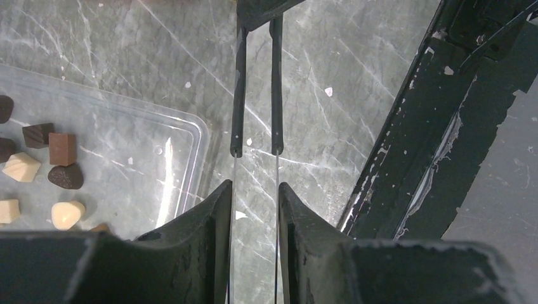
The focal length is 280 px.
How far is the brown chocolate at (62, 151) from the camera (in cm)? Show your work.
Actual size ~ 3.5 cm
Edge pixels: (62, 133), (62, 165)
Size in pixels = 165 - 133 = 32 px
Depth = focal length * actual size / size in pixels = 280 * 3.5 / 32 = 30.6 cm
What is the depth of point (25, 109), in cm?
31.7
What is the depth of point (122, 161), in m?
0.321
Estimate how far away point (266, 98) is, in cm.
31.1
